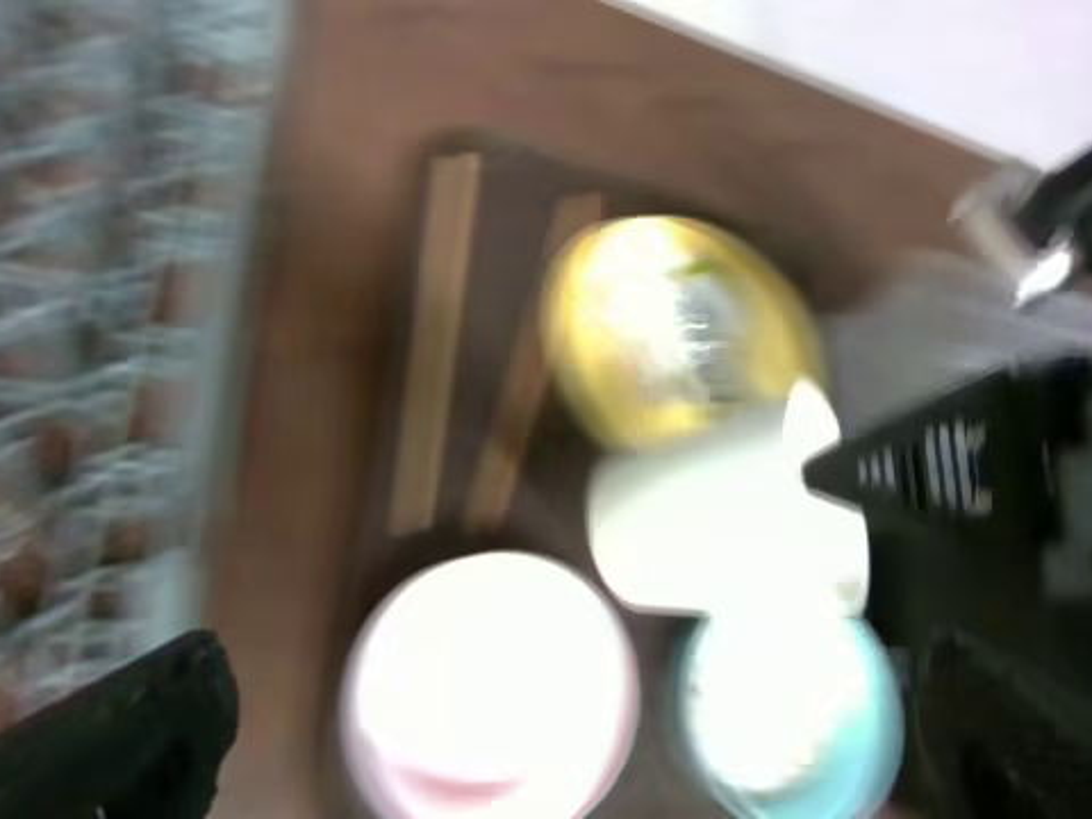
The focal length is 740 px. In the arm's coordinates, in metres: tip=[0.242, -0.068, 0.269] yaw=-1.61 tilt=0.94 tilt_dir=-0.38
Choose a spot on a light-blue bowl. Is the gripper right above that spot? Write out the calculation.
Light-blue bowl: at (845, 788)
Where the gripper would land: (304, 712)
Gap right in the image ≈ 0.269 m
Gap up in the image ≈ -0.034 m
Image right, in the arm's axes = (cos(yaw), sin(yaw)) = (cos(-1.61), sin(-1.61)) = (-0.039, -0.999)
Image up, in the arm's axes = (-sin(yaw), cos(yaw)) = (0.999, -0.039)
Move = gap right * image right + gap up * image up = 0.269 * (-0.039, -0.999) + (-0.034) * (0.999, -0.039) = (-0.044, -0.267) m
New position = tip + move = (0.242, -0.068) + (-0.044, -0.267) = (0.198, -0.335) m
Length of the move = sqrt((-0.044)^2 + (-0.267)^2) = 0.271 m
Lined up (within 0.02 m)? 0.271 >= 0.02, so no
